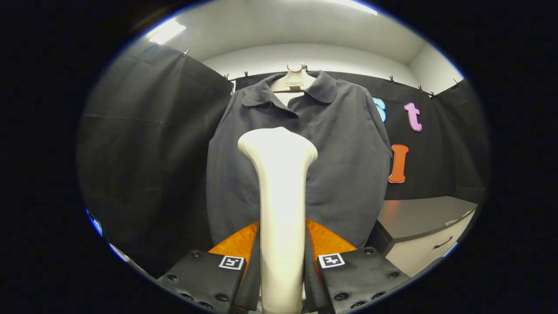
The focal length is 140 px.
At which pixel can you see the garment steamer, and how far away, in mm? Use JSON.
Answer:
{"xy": [279, 196], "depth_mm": 114}

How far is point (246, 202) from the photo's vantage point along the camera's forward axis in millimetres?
308

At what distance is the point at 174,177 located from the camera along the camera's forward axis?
2.011 feet

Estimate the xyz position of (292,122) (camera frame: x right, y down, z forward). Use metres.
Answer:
(0.021, -0.103, 0.309)

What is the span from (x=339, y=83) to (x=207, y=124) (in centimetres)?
95.5

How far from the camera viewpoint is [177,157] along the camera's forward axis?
64.8 centimetres

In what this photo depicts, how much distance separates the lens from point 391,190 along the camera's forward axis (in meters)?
0.838

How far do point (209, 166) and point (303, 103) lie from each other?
29.3cm

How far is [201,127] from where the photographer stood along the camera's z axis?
86.4cm

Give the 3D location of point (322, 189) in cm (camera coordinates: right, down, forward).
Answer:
(8.1, 6.3, 28.1)

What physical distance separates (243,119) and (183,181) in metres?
0.630

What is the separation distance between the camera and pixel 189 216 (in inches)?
26.58

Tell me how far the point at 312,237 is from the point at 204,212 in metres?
0.953

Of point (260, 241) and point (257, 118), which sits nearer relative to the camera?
point (260, 241)

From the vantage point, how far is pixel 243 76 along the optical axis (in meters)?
1.309

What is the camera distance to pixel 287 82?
1.203 feet

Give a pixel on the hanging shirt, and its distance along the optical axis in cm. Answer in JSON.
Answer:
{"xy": [345, 144], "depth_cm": 28.1}

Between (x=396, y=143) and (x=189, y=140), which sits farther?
(x=396, y=143)

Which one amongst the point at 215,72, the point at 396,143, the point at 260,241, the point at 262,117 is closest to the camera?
the point at 260,241
